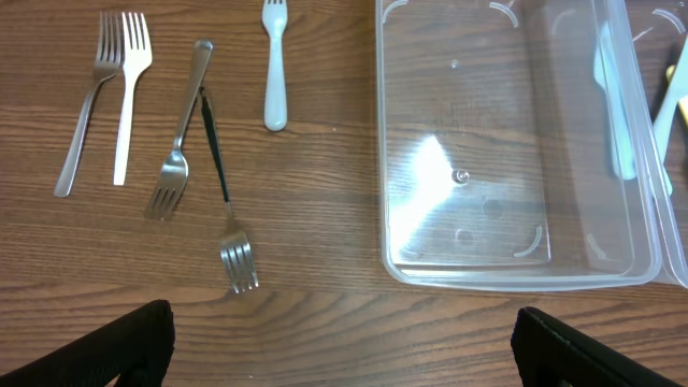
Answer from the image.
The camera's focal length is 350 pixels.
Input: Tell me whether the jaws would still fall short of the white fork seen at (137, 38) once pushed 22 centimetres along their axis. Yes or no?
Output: yes
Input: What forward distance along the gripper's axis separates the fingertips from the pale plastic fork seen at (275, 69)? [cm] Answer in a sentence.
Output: Measured along the approach axis, the fingertips are short of the pale plastic fork seen at (275, 69) by 29.7 centimetres.
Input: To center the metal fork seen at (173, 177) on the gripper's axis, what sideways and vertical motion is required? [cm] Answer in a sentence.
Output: The sideways and vertical offset from the gripper's axis to the metal fork seen at (173, 177) is 15.9 centimetres left and 5.6 centimetres down.
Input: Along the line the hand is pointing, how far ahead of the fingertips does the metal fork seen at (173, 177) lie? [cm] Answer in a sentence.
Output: The axial distance from the jaws to the metal fork seen at (173, 177) is 22.5 centimetres.
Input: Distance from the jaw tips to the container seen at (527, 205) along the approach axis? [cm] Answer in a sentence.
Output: The fingertips would come level with the container seen at (527, 205) after a forward move of 22.4 centimetres.
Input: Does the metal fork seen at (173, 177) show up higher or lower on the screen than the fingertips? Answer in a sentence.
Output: The metal fork seen at (173, 177) is higher in the picture.
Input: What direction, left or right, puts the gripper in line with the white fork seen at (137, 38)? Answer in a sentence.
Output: The lateral correction needed for the white fork seen at (137, 38) is to the left.
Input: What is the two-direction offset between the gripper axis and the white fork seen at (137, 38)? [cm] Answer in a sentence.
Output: To line the gripper up with the white fork seen at (137, 38) in its own frame, it should move 21.0 centimetres left and 6.0 centimetres up.
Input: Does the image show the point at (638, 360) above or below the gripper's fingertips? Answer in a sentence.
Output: In the image, the point at (638, 360) is below the gripper's fingertips.
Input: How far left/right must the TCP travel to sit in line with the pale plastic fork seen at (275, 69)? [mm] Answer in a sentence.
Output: Lining my fingers up with the pale plastic fork seen at (275, 69) takes a sideways move of 69 millimetres left.
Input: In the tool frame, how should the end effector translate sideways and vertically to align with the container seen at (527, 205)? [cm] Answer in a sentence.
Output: The sideways and vertical offset from the gripper's axis to the container seen at (527, 205) is 17.5 centimetres right and 8.4 centimetres down.
